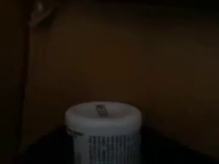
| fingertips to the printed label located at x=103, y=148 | 2.4 centimeters |
